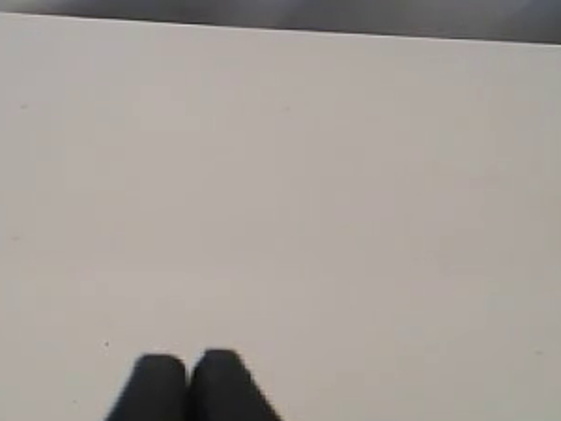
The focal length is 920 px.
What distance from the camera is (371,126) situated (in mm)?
576

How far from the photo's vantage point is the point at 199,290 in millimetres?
423

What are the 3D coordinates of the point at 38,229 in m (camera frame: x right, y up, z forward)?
(-0.120, -0.009, 0.449)

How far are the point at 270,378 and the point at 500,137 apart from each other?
266mm

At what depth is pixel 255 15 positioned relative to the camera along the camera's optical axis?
88.6cm

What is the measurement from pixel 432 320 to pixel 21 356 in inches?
7.19

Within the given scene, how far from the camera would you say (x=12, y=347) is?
0.378 m

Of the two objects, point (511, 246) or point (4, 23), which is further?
point (4, 23)

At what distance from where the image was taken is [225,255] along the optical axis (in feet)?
1.470

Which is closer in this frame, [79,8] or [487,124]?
[487,124]

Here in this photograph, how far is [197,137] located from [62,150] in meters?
0.080

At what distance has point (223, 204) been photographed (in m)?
0.485

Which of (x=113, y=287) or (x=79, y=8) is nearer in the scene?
(x=113, y=287)

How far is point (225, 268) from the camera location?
440 mm

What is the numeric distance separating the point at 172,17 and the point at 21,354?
1.830 feet

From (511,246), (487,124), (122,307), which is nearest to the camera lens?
(122,307)

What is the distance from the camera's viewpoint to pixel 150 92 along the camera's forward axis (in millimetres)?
587

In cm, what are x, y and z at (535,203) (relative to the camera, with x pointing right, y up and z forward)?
(13.7, 0.4, 51.8)

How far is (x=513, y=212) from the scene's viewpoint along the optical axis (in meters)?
0.509

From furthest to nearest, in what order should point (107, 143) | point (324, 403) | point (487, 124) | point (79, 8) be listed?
point (79, 8), point (487, 124), point (107, 143), point (324, 403)

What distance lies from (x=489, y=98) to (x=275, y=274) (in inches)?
10.03

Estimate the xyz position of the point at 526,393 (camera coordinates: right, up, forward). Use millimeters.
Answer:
(100, -75, 393)

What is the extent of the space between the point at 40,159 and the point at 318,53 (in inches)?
9.49
